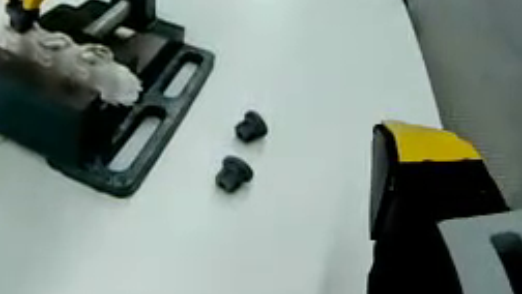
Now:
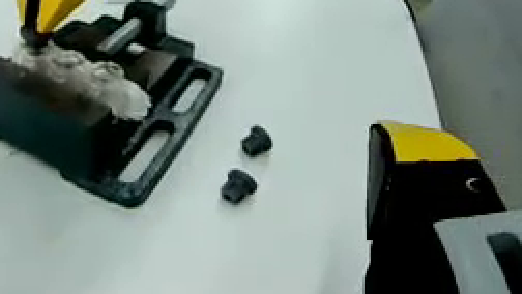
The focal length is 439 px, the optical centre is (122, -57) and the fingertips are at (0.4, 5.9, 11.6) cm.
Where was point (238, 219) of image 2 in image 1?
[233, 209]
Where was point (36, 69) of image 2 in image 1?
[21, 52]
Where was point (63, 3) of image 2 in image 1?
out of view
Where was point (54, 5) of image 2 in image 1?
out of view
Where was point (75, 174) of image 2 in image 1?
[63, 162]
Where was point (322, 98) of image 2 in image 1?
[317, 82]
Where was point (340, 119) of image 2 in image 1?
[336, 104]
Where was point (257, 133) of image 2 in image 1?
[252, 119]
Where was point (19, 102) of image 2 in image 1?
[4, 87]
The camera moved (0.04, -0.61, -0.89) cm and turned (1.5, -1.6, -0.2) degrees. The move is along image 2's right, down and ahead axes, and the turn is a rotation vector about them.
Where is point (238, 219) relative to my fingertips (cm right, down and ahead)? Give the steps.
Match in image 1: (233, 209)
Lens distortion: too large to triangulate
Depth by eye ≈ 19.3 cm
Right of the camera ≈ 6.1 cm
Down from the camera ≈ 14.7 cm
From the fingertips = (right, down, depth) − fingertips = (6.1, 14.7, 19.3) − (0.4, 5.9, 11.6) = (5.7, 8.8, 7.7) cm
Between the fingers? no
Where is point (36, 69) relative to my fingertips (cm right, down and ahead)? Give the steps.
Match in image 1: (21, 52)
Lens distortion: small
With the camera's turn undone = (21, 52) rotated by (-1.5, 1.6, 0.2) degrees = (33, 63)
Disparity in y = 63 − 69 = -6 px, too small to triangulate
Depth by eye ≈ 23.4 cm
Right of the camera ≈ -4.8 cm
Down from the camera ≈ 7.0 cm
From the fingertips = (right, down, depth) − fingertips = (-4.8, 7.0, 23.4) − (0.4, 5.9, 11.6) = (-5.2, 1.1, 11.8) cm
Between the fingers? no
